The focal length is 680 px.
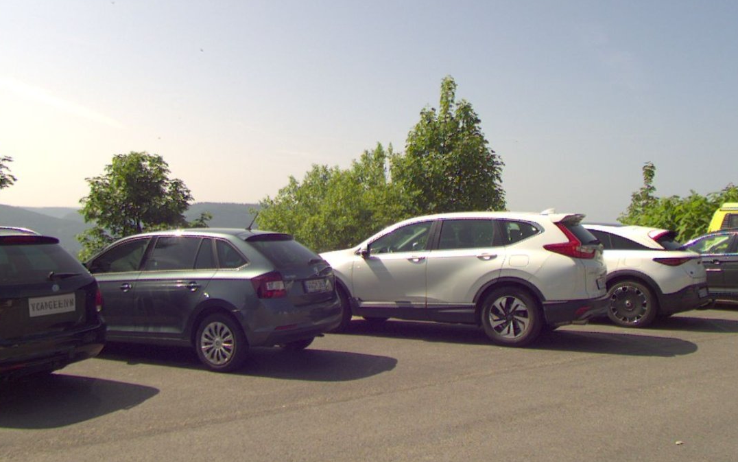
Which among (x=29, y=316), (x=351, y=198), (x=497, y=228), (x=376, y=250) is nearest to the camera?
(x=29, y=316)

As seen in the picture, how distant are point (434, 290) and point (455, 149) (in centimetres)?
786

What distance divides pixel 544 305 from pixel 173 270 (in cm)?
454

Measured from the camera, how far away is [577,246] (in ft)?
27.7

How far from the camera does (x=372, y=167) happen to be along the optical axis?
1942cm

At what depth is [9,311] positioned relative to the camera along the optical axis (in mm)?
5266

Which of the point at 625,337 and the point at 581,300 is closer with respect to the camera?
the point at 581,300

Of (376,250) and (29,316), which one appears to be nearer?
(29,316)

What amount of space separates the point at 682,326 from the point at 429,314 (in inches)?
149

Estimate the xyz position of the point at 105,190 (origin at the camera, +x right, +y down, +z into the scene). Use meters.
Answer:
(-8.05, -1.19, 20.12)

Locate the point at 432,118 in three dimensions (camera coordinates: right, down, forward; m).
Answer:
(1.62, -2.80, 17.81)

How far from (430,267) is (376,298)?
3.00 ft

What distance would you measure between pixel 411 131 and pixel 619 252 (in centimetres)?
803

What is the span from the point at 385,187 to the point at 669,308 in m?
7.34

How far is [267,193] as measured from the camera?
628 inches

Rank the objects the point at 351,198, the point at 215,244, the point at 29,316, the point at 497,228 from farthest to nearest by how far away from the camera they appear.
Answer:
the point at 351,198, the point at 497,228, the point at 215,244, the point at 29,316

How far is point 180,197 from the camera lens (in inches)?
786

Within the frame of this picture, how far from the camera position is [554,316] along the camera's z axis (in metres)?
8.41

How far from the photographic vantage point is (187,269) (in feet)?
23.4

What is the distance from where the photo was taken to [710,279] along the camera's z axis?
10918 mm

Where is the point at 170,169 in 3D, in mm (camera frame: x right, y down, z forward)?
(-6392, -1891, 21372)

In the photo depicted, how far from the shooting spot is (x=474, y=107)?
58.8ft

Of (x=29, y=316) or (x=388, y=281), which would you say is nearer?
(x=29, y=316)
